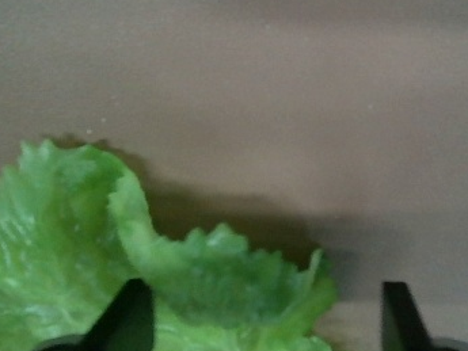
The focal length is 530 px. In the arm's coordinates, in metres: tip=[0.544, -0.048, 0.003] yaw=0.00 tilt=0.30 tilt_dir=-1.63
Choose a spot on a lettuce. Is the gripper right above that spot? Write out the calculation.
Lettuce: at (56, 239)
Going straight down, the gripper lands at: (271, 304)
Offset right in the image ≈ -0.057 m
Offset up in the image ≈ 0.033 m
Image right, in the arm's axes = (cos(yaw), sin(yaw)) = (cos(0.00), sin(0.00)) = (1.000, 0.000)
Image up, in the arm's axes = (-sin(yaw), cos(yaw)) = (0.000, 1.000)
Move = offset right × image right + offset up × image up = -0.057 × (1.000, 0.000) + 0.033 × (0.000, 1.000) = (-0.057, 0.033) m
New position = tip + move = (0.544, -0.048) + (-0.057, 0.033) = (0.487, -0.015) m
Length of the move = √((-0.057)² + 0.033²) = 0.066 m
Lined up (within 0.02 m)? 0.066 ≥ 0.02, so no
